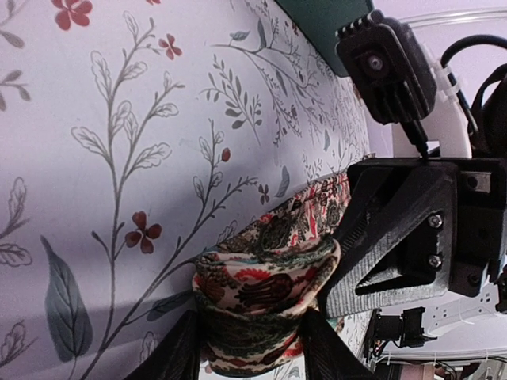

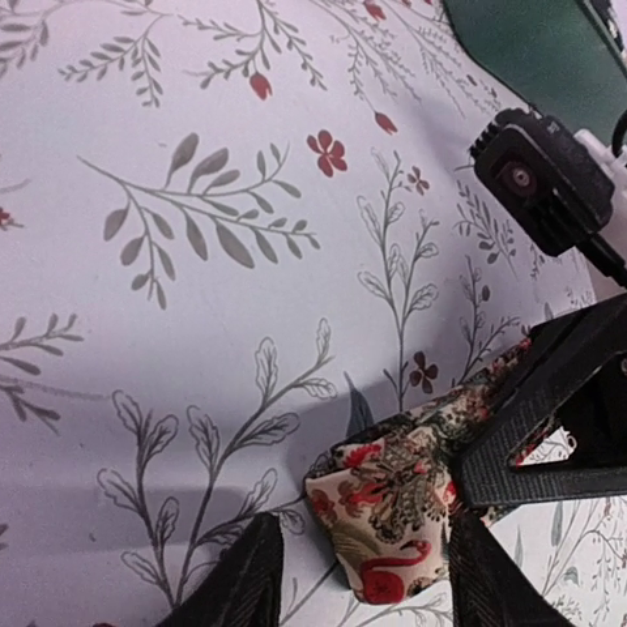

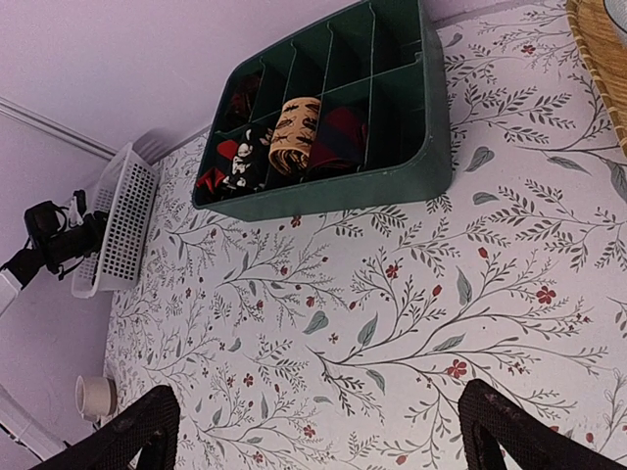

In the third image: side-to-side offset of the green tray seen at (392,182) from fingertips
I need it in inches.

right by 2.3 in

